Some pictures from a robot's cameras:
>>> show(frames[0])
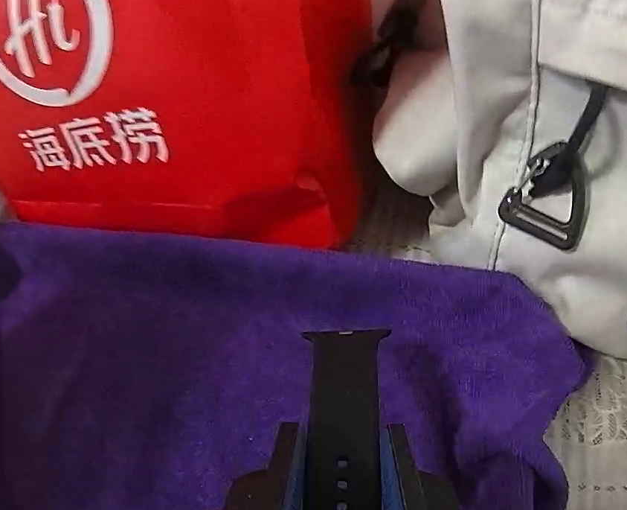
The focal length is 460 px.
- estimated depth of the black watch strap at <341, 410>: 11 cm.
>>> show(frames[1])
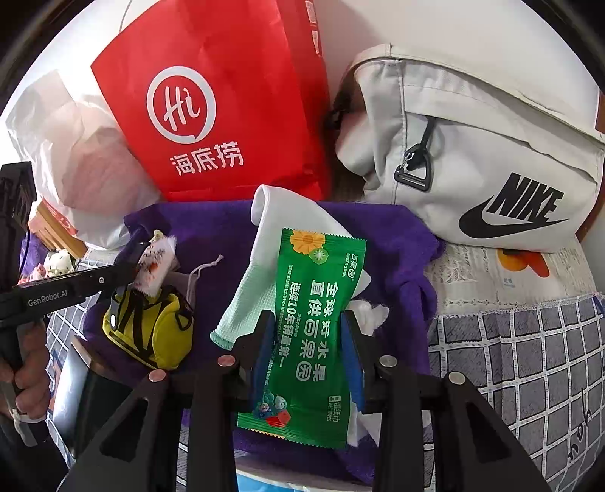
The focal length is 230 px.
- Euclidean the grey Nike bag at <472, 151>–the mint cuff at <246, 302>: 20 cm.
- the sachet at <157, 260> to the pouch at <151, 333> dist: 7 cm.
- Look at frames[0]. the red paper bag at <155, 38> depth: 15 cm.
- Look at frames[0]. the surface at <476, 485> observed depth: 14 cm.
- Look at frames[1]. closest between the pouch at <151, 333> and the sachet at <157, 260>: The pouch.
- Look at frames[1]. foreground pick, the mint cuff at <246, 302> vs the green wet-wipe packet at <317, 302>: The green wet-wipe packet.
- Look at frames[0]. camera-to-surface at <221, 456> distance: 17 cm.
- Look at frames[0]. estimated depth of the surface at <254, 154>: 18 cm.
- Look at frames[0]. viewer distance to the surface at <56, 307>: 24 cm.
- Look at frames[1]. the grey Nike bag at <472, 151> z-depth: 13 cm.
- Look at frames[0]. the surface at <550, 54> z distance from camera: 13 cm.
